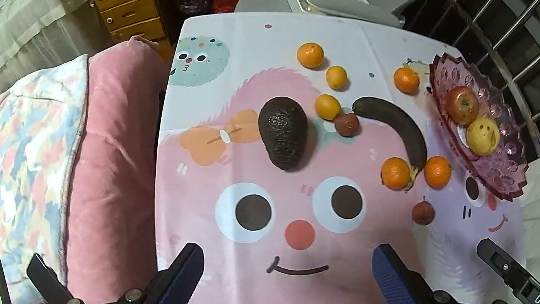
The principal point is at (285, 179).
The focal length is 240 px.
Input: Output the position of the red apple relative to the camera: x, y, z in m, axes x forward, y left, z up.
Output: (0.304, -0.300, 0.139)
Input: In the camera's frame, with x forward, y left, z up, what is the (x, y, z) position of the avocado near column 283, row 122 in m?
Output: (0.246, 0.002, 0.064)
